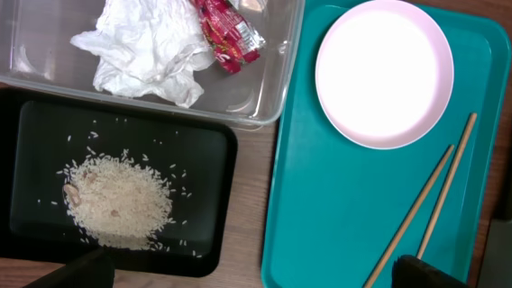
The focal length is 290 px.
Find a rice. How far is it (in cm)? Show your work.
Pixel: (122, 217)
Edge pixels: (79, 197), (170, 208)
Apparent size = √((170 - 79)² + (208 - 197)²) = 92 px
Physical size ≈ 11.2 cm
Distance from the camera = focal length · physical size / apparent size = 290 · 11.2 / 92 = 35.3 cm
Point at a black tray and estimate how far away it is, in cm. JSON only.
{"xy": [25, 229], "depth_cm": 36.0}
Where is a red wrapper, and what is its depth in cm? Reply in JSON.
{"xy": [236, 40], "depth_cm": 34.0}
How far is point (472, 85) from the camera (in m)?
0.408
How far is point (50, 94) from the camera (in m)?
0.339
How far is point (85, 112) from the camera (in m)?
0.353
